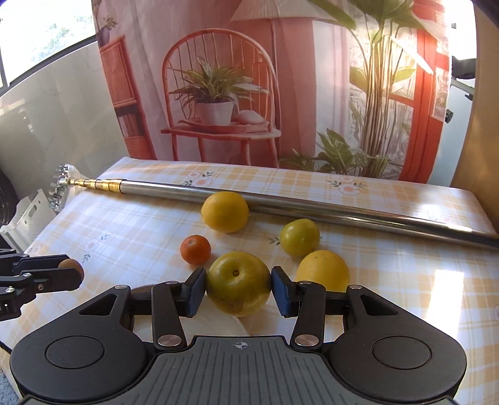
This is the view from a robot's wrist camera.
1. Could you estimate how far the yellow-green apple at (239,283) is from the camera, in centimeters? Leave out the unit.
12.5
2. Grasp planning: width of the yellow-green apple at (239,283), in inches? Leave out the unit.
1.5
